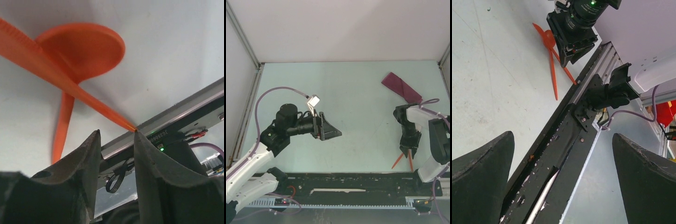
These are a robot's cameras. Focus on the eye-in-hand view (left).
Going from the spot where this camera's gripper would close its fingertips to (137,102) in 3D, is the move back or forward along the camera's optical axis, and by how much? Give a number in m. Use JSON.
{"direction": "forward", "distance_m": 0.020}

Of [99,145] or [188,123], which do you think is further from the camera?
[188,123]

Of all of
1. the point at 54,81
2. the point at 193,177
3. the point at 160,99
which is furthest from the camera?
the point at 160,99

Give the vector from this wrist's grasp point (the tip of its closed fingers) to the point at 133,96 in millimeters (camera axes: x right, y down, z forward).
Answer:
(13, -29, 9)

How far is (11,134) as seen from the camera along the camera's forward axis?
0.448 feet

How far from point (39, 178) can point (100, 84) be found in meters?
0.076

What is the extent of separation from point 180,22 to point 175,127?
148 millimetres

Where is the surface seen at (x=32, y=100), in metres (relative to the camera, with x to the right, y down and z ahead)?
(-0.046, -0.006, 0.119)

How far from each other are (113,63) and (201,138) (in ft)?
1.044

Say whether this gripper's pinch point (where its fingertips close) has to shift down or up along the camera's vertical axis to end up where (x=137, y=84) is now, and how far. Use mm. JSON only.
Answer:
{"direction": "up", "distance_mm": 37}

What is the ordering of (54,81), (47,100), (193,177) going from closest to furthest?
(193,177) → (54,81) → (47,100)

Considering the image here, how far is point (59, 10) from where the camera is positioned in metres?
0.082

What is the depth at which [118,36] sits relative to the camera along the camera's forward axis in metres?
0.099

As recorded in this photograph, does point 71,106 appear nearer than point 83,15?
No

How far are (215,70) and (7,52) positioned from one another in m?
0.165

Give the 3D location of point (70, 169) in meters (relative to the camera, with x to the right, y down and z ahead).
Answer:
(-0.016, 0.023, 0.081)

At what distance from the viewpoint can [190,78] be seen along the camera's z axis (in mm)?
171

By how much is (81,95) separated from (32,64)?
0.113ft

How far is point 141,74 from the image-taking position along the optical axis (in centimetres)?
13.9

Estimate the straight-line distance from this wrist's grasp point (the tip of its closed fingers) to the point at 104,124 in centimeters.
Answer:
3.2

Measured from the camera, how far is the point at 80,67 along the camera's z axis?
10.3 centimetres

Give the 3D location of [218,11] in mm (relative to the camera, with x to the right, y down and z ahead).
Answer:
(64, -60, 116)

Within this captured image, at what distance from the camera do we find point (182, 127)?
0.238 metres

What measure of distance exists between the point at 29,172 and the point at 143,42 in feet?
0.538

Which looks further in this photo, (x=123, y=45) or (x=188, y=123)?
(x=188, y=123)

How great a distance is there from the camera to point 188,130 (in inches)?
9.98

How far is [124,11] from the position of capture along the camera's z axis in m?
0.093
